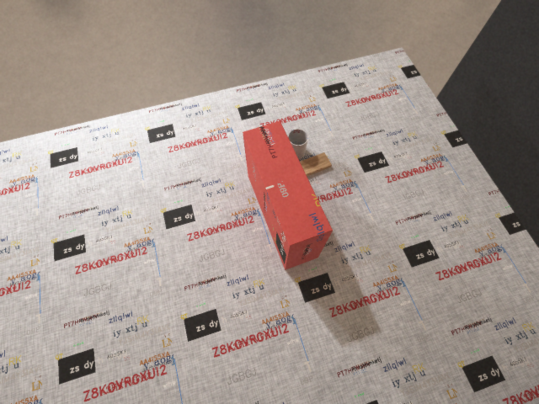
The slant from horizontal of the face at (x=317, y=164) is 1 deg.
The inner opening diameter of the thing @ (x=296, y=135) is 3 cm.
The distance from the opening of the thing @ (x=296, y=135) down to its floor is 4 cm.
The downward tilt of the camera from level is 66 deg.
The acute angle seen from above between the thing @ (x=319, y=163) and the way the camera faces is 67 deg.
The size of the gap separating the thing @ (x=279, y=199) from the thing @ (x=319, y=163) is 2 cm.
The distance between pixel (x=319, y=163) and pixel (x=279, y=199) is 18 cm.
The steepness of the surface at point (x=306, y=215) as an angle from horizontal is 0 deg.
